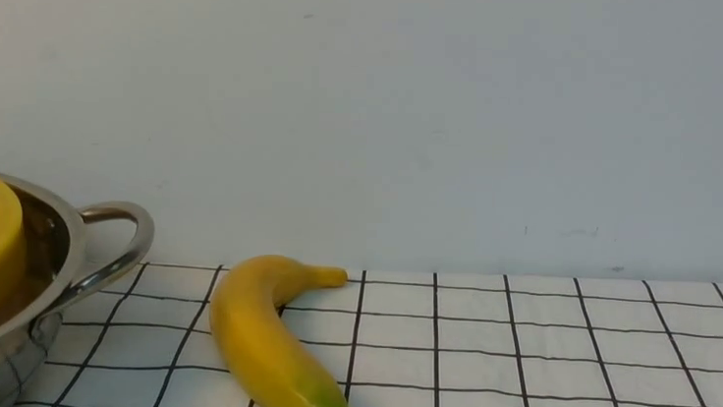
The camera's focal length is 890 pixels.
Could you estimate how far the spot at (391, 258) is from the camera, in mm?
608mm

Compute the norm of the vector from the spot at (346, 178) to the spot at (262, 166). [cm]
5.5cm

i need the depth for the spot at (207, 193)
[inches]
23.4in

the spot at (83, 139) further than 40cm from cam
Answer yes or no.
yes

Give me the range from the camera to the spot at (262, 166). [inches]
23.1in

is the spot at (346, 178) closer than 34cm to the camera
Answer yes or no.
no

